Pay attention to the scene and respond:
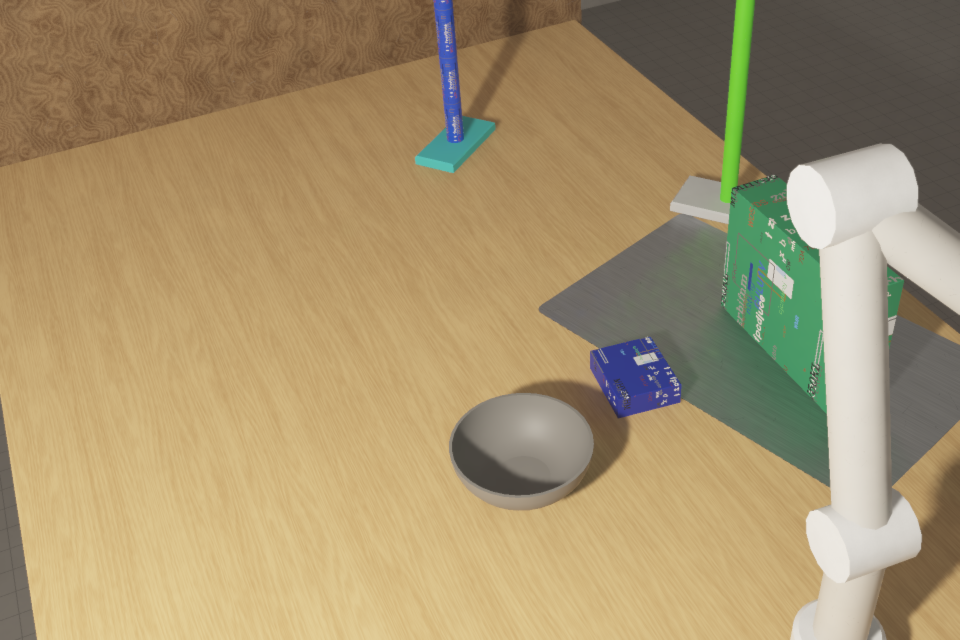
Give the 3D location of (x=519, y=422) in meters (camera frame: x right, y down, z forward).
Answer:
(0.040, 0.104, 1.150)

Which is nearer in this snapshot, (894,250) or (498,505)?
(894,250)

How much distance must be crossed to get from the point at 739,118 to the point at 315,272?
1.800 feet

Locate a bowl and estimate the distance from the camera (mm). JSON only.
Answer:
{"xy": [521, 450], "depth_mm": 1144}

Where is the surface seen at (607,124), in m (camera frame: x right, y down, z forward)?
(0.184, -0.282, 1.636)

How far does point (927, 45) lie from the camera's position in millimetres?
3640

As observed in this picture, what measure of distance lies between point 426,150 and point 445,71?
0.385 feet

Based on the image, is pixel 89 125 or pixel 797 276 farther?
pixel 89 125

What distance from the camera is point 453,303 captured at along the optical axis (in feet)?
4.402

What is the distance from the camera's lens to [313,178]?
1575 millimetres

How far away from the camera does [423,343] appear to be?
4.230ft

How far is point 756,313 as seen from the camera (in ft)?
4.048

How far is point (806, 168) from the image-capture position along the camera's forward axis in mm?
727

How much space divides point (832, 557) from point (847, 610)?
0.214 ft

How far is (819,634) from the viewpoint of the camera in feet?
2.996

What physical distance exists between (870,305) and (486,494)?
42.5 centimetres

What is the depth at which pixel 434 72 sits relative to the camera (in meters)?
1.794

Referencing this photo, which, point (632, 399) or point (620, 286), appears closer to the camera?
point (632, 399)
